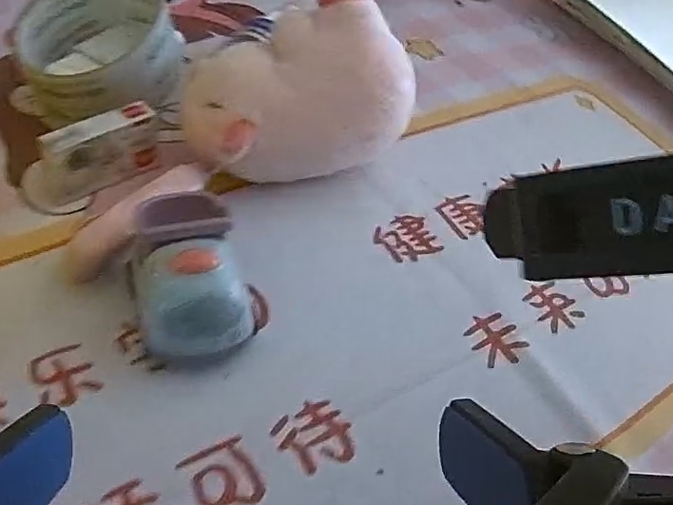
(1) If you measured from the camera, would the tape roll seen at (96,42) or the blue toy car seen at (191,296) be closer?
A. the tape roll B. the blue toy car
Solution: B
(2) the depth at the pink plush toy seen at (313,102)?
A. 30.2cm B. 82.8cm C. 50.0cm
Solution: A
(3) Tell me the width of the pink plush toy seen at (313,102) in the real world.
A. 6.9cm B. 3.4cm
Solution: A
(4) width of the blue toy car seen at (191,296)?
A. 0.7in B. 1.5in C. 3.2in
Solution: B
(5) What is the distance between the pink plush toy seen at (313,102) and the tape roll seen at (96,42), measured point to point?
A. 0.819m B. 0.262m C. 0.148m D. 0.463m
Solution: C
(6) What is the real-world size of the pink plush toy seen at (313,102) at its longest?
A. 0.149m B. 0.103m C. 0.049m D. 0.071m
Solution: B
